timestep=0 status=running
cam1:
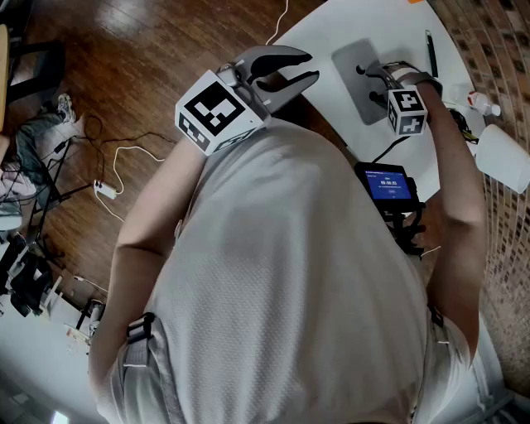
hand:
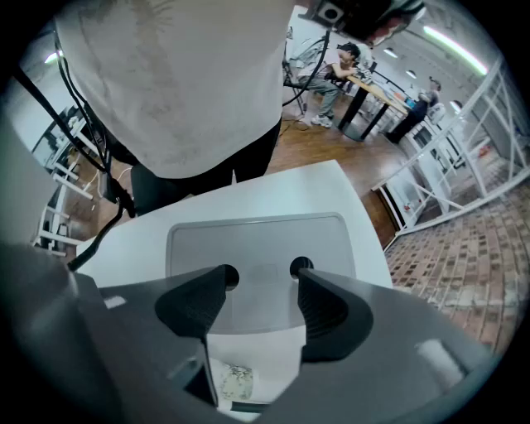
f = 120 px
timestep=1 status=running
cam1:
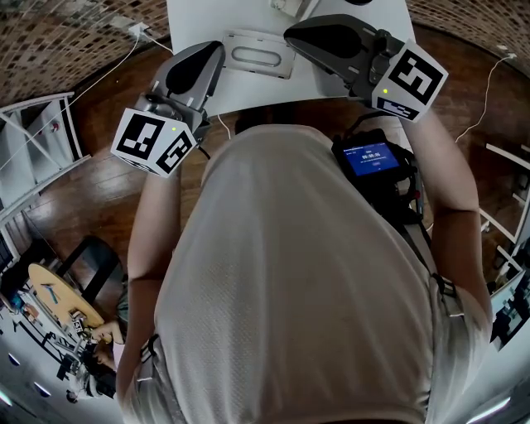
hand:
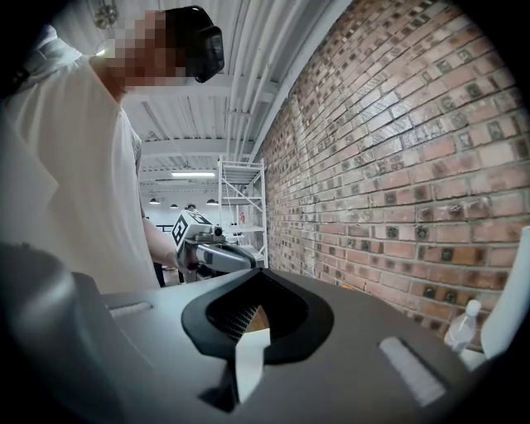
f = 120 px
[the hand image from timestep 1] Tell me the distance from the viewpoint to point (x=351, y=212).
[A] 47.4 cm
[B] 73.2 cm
[A]
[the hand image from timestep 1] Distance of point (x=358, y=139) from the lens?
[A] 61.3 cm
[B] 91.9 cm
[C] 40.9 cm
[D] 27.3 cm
[C]
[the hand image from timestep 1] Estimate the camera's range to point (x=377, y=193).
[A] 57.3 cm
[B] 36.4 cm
[B]
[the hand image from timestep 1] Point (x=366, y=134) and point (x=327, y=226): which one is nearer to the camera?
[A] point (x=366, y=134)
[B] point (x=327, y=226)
[A]
